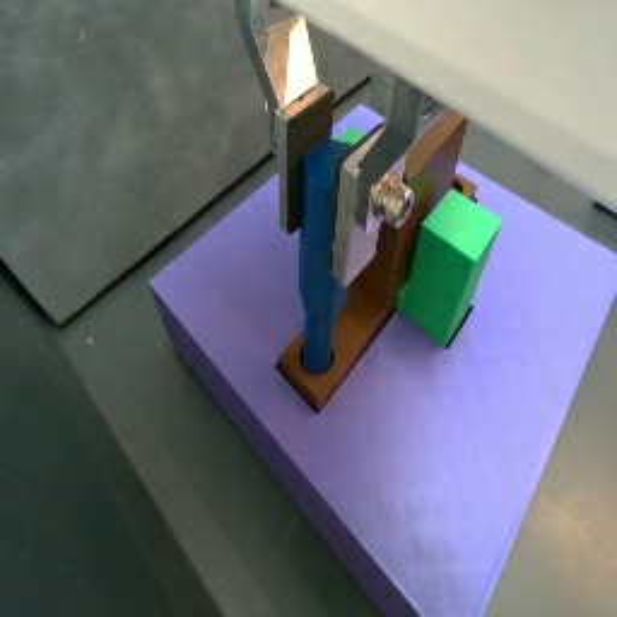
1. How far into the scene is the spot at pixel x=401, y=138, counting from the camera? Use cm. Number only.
10.0
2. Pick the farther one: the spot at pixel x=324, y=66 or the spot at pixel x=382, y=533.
spot at pixel x=324, y=66
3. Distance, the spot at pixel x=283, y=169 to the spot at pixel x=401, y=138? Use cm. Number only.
4.5
